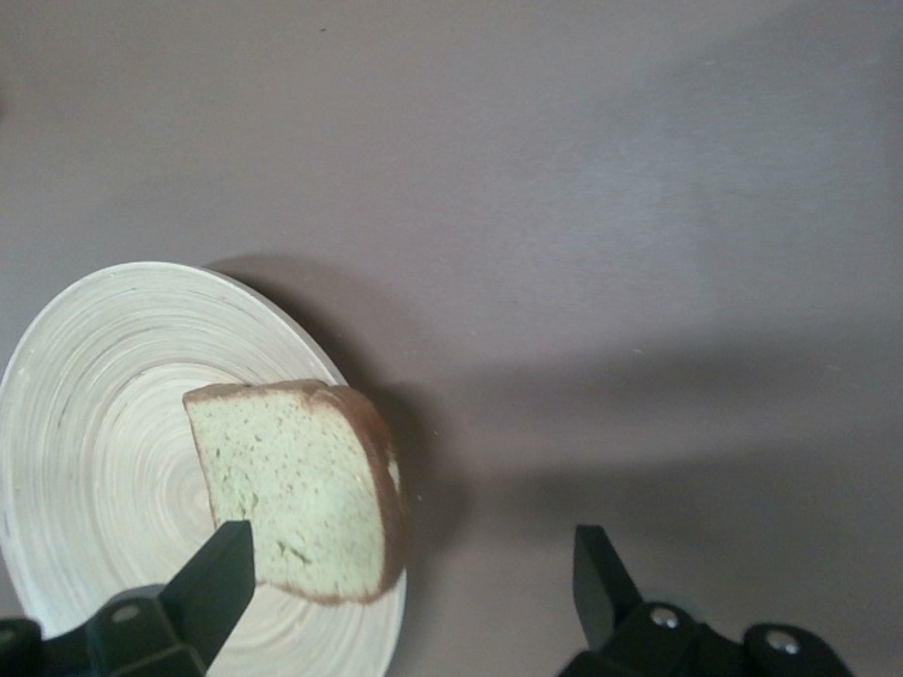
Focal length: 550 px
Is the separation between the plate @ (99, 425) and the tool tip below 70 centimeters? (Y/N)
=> Y.
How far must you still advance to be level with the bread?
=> 10.5 centimeters.
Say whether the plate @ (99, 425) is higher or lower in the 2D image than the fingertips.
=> Higher.
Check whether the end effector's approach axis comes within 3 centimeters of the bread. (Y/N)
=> N.
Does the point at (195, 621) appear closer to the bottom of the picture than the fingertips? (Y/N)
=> Y.
